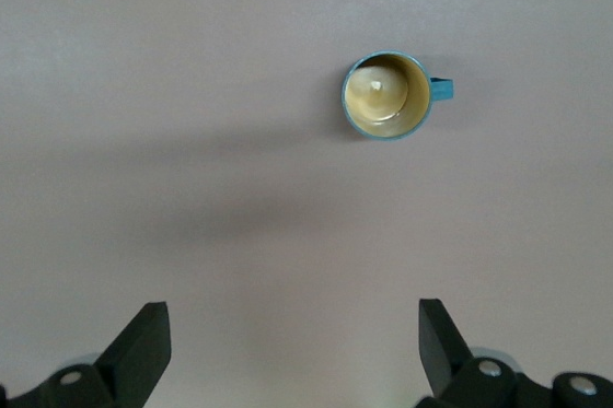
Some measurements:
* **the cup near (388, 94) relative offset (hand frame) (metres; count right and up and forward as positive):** +0.088, +0.089, +0.328
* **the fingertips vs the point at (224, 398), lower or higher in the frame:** higher
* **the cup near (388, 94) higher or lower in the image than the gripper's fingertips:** higher
